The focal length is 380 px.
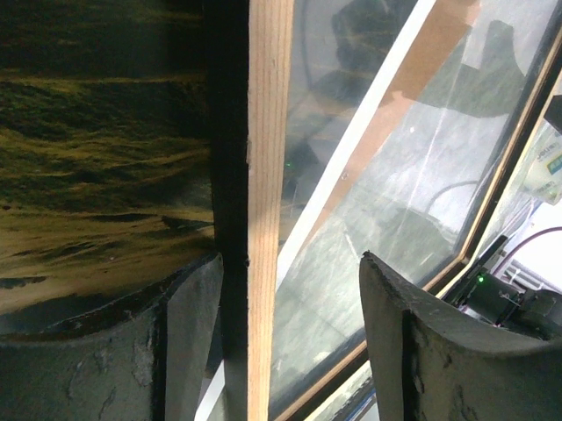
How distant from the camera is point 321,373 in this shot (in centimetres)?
32.1

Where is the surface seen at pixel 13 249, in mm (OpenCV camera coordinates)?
(-70, 10, 103)

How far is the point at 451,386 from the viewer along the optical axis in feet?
0.178

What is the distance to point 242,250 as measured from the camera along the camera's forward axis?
144mm

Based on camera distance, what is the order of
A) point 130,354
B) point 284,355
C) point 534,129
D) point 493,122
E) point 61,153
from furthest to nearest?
point 534,129
point 493,122
point 284,355
point 61,153
point 130,354

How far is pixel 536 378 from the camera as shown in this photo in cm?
3.9

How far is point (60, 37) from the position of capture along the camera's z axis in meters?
0.086

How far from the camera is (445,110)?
237 millimetres

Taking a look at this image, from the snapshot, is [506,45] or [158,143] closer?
[158,143]

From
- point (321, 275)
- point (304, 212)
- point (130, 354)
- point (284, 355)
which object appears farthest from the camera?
point (284, 355)

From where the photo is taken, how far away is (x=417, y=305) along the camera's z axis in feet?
0.287

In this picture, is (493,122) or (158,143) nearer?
(158,143)

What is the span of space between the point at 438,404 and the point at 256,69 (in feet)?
0.305

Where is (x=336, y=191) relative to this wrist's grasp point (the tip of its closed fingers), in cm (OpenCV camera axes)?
(2.5, -2.8, 4.1)

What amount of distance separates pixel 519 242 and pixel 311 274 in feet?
2.209

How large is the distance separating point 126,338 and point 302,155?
105 mm

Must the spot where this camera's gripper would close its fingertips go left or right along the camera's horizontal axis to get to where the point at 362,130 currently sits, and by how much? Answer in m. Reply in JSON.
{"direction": "right", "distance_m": 0.035}

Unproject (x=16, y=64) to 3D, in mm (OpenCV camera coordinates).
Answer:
(-56, -31, 84)

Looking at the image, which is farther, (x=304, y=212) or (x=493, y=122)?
(x=493, y=122)

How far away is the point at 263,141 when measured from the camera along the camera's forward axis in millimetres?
124

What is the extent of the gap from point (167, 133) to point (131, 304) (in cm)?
5.1

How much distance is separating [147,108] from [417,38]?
0.415ft

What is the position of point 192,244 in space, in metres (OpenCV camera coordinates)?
(-0.033, 0.013, 0.144)

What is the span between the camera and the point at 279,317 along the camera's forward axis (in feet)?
0.744

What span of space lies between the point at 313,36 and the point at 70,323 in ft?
0.367

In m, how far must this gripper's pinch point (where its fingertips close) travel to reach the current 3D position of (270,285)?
0.025

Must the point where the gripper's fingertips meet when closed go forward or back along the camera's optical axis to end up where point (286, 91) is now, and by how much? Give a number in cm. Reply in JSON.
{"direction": "back", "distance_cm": 2.9}
